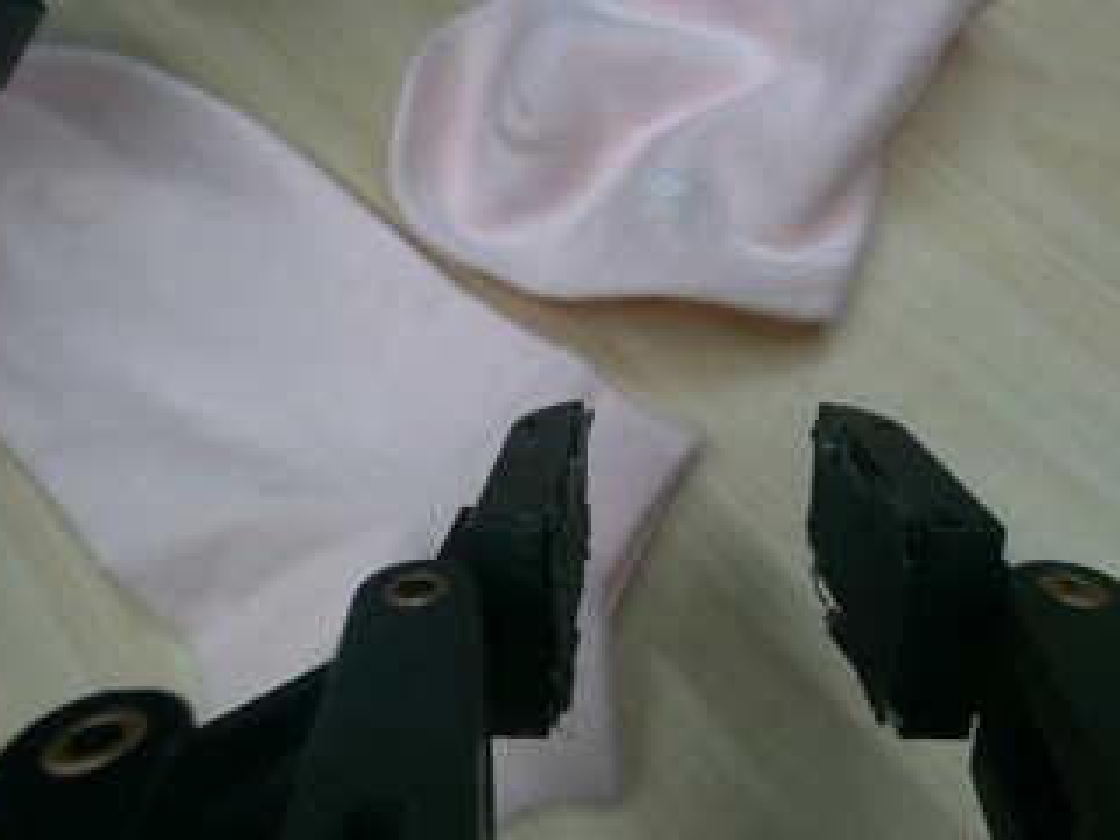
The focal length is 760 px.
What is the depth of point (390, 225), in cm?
16.0
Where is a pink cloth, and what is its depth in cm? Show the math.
Pixel: (246, 386)
Endpoints: (141, 595), (396, 239)
Size in pixels = sqrt((396 - 141)**2 + (595 - 239)**2) = 438 px
True size ~ 8.0 cm
Depth = focal length * true size / size in pixels = 760 * 8.0 / 438 = 13.9 cm
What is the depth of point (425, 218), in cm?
14.9
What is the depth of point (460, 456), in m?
0.135
